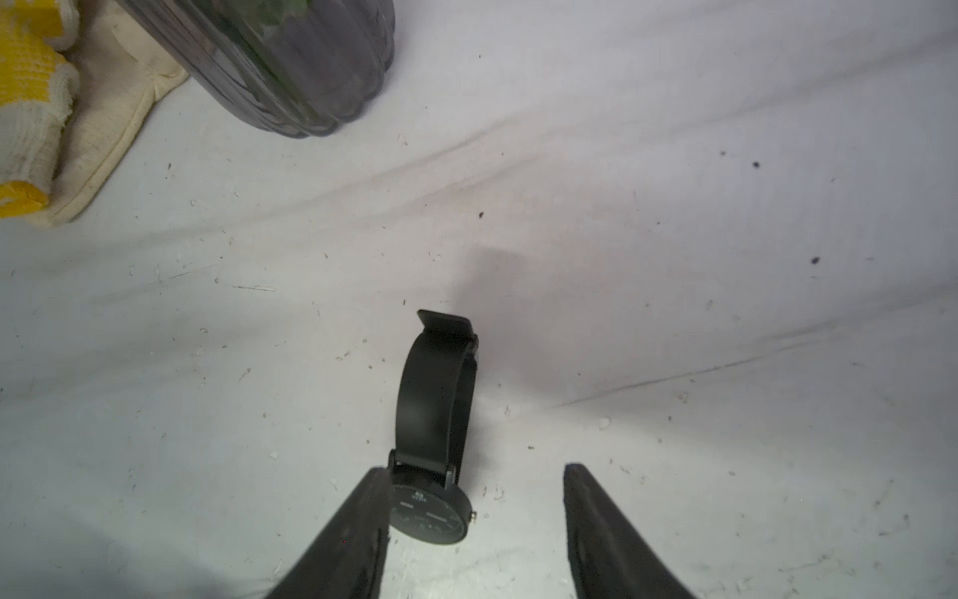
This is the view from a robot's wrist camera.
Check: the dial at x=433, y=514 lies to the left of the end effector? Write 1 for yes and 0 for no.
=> 1
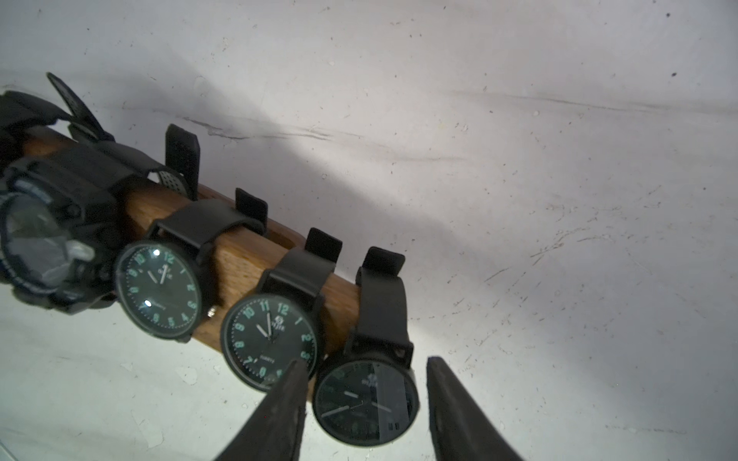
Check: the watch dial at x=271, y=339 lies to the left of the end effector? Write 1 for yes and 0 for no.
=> 1
